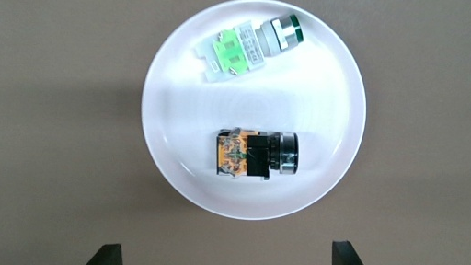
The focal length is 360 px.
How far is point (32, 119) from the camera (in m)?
0.310
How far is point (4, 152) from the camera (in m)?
0.316
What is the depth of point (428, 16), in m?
0.297
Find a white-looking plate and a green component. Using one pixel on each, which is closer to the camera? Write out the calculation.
White-looking plate: pixel (308, 92), depth ~ 30.7 cm
Green component: pixel (228, 48), depth ~ 27.1 cm
Comparison: 27.1 < 30.7
Closer to the camera: green component
